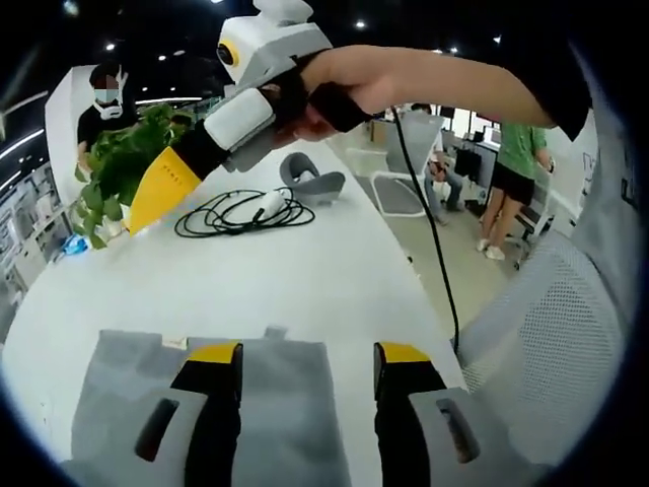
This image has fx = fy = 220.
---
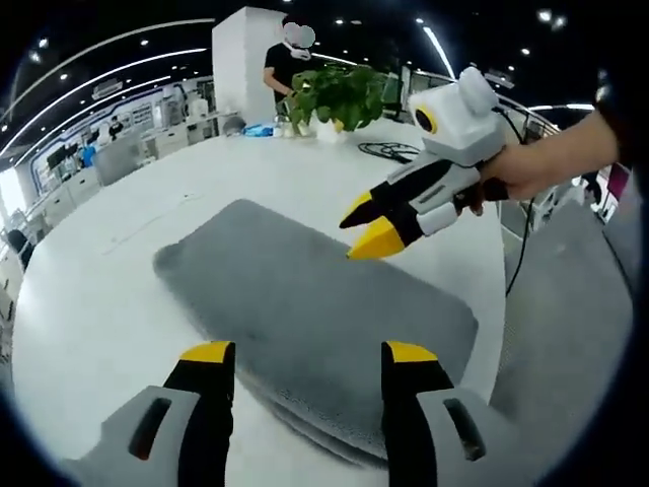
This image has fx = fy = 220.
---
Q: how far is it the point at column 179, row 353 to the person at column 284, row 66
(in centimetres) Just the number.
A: 171.7
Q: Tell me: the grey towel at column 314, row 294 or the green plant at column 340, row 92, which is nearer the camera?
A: grey towel
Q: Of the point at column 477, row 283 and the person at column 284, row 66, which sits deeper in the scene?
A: person at column 284, row 66
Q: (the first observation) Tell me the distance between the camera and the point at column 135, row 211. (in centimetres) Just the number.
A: 7.9
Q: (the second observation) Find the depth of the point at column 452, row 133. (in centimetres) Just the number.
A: 12.0
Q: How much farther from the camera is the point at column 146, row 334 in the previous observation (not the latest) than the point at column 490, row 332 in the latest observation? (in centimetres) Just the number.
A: 3.1
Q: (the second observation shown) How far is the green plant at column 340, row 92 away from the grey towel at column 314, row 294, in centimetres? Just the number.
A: 61.6
